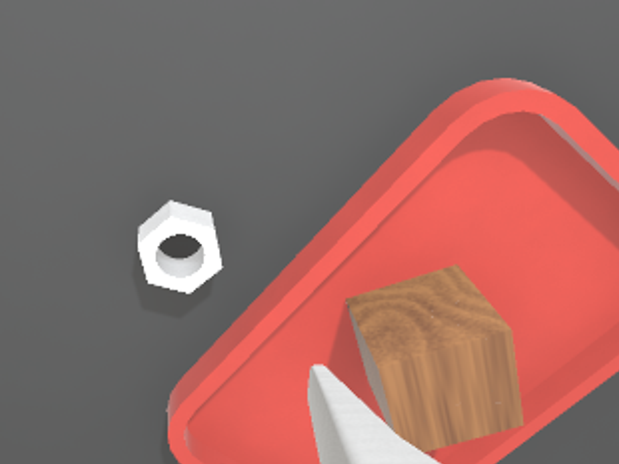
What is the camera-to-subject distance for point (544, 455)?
301 mm

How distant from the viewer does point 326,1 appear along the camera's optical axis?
0.196 metres

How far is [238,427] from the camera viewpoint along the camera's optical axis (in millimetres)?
258

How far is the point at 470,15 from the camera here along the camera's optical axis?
0.207 m

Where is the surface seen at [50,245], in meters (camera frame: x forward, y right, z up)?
(0.210, -0.090, -0.004)

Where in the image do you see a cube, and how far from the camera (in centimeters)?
(438, 359), 20.7 centimeters

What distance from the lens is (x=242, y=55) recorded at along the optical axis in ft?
0.646

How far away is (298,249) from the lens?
0.230 metres

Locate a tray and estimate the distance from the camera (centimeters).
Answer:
(482,221), 23.7 centimeters

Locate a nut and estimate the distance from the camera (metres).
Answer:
(178, 267), 0.217 metres

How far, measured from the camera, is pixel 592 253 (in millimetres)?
252

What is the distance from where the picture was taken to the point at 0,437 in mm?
241
